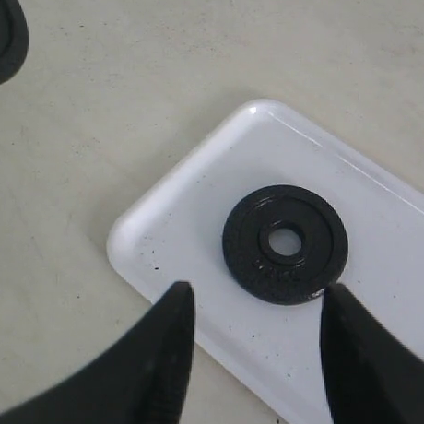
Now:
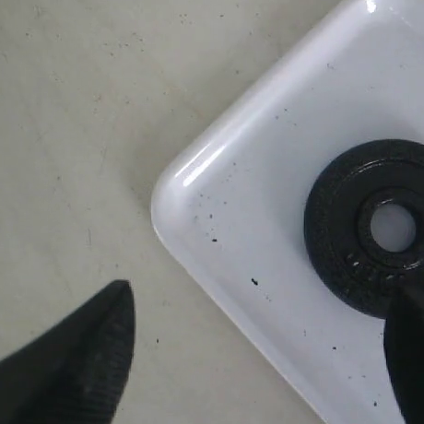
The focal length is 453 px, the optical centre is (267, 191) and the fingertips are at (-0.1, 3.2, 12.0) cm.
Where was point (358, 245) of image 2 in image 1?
[261, 254]
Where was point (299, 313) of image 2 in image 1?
[224, 314]
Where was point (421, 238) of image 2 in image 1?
[304, 244]
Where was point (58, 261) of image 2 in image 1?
[29, 298]
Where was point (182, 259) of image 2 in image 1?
[135, 283]
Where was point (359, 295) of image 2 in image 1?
[266, 289]
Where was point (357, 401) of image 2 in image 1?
[276, 375]
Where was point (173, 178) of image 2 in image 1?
[123, 227]
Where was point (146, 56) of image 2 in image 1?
[102, 152]
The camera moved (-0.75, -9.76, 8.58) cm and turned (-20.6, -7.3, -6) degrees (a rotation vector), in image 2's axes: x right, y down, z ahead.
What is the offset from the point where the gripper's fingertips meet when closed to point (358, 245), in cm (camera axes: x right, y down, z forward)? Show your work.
In image 1: (261, 254)
Lens distortion: small
Without the rotation = (261, 254) rotated by (20.6, 7.3, 6) degrees = (322, 91)
Disparity in y = 91 − 245 = -154 px
Pixels from centre = 91 − 191 = -100 px
Depth = (focal length × move down − pixels from centre × move ahead) ÷ disparity = (453 × (-9.76) − (-100) × 8.58) ÷ (-154) = (-4421.28 − (-858)) ÷ (-154) = -3563.28 ÷ (-154) = 23.1 cm
Right of the camera = (x − centre x) × depth ÷ focal length = (358 − 267) × 23.1 ÷ 453 = 4.6 cm
Down from the camera = (y − centre y) × depth ÷ focal length = (245 − 191) × 23.1 ÷ 453 = 2.8 cm
Offset = (right, down, depth) − fingertips = (4.6, 2.8, 23.1) − (-0.1, 3.2, 12.0) = (4.7, -0.4, 11.1) cm
Between the fingers? no
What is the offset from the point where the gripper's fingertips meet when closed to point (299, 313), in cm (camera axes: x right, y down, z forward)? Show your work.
In image 1: (224, 314)
Lens distortion: small
Without the rotation = (224, 314) rotated by (20.6, 7.3, 6) degrees = (279, 146)
Disparity in y = 146 − 313 = -167 px
Pixels from centre = 146 − 191 = -45 px
Depth = (focal length × move down − pixels from centre × move ahead) ÷ disparity = (453 × (-9.76) − (-45) × 8.58) ÷ (-167) = (-4421.28 − (-386.1)) ÷ (-167) = -4035.18 ÷ (-167) = 24.2 cm
Right of the camera = (x − centre x) × depth ÷ focal length = (299 − 267) × 24.2 ÷ 453 = 1.7 cm
Down from the camera = (y − centre y) × depth ÷ focal length = (313 − 191) × 24.2 ÷ 453 = 6.5 cm
Offset = (right, down, depth) − fingertips = (1.7, 6.5, 24.2) − (-0.1, 3.2, 12.0) = (1.8, 3.3, 12.2) cm
Between the fingers? no
